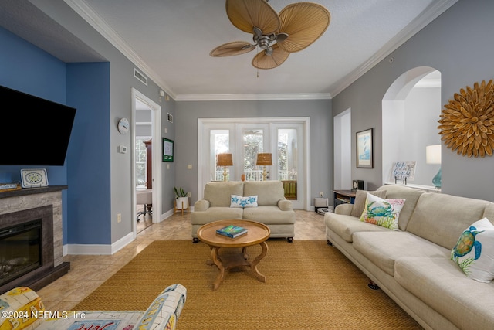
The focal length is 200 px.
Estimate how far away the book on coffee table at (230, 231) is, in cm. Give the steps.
Edges: (216, 232), (247, 230)
Actual size ≈ 33.5 cm
Size in the image = sqrt((247 - 216)^2 + (232 - 230)^2) = 31 px
Distance from the camera = focal length * actual size / size in the image = 200 * 33.5 / 31 = 216.1 cm
